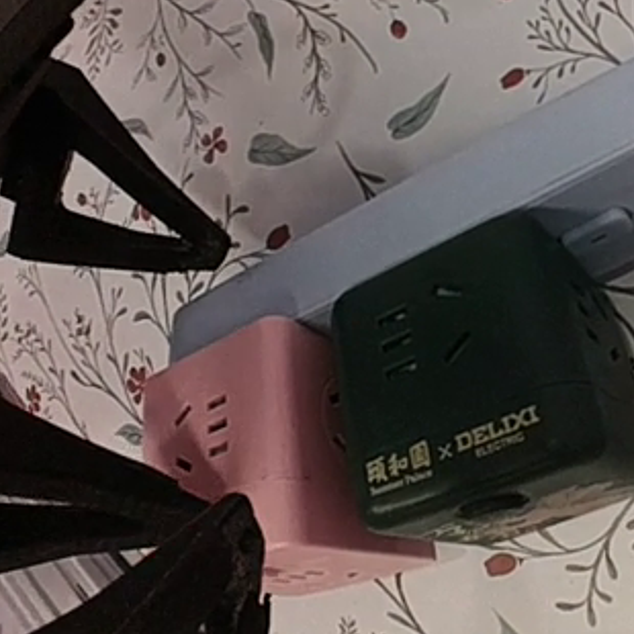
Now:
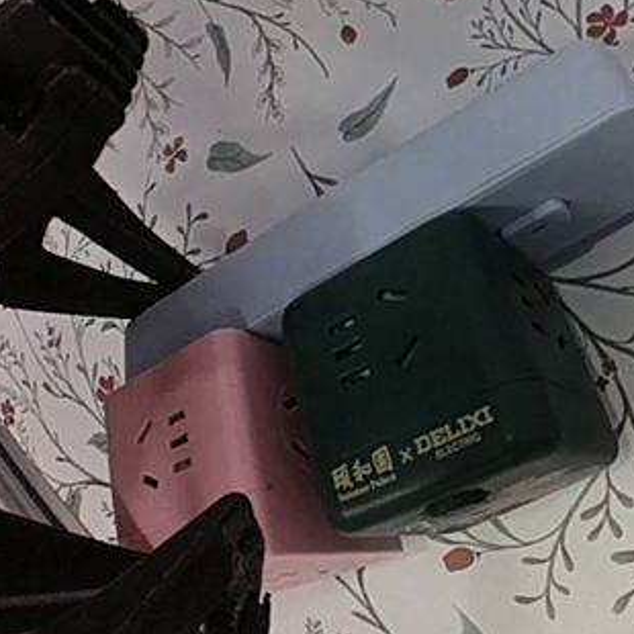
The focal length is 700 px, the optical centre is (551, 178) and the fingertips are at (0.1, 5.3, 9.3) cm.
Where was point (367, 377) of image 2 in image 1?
[412, 371]
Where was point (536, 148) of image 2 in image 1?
[601, 153]
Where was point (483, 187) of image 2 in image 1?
[545, 189]
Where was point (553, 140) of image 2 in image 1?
[618, 145]
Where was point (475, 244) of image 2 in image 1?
[535, 247]
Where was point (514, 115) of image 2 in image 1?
[579, 120]
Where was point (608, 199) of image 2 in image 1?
out of view
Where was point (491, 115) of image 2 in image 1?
[556, 119]
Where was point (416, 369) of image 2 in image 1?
[463, 365]
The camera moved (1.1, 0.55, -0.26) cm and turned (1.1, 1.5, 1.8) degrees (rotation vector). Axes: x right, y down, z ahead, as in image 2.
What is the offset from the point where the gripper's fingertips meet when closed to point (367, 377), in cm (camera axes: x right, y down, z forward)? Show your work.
Same point in image 1: (412, 371)
Lens distortion: too large to triangulate
Estimated depth ≈ 13.7 cm
Right of the camera ≈ -3.8 cm
Down from the camera ≈ 4.1 cm
Offset = (right, down, depth) - fingertips = (-3.8, 4.1, 13.7) - (0.1, 5.3, 9.3) = (-3.9, -1.2, 4.4) cm
Between the fingers? no
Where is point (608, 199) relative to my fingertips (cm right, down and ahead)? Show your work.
Same point in image 1: out of view, so can't triangulate
Estimated depth ≈ 17.2 cm
Right of the camera = (x - centre x) · depth / focal length = (608 - 551) · 17.2 / 700 = 1.4 cm
Down from the camera = (y - centre y) · depth / focal length = (199 - 178) · 17.2 / 700 = 0.5 cm
Offset = (right, down, depth) - fingertips = (1.4, 0.5, 17.2) - (0.1, 5.3, 9.3) = (1.3, -4.8, 7.9) cm
Between the fingers? no
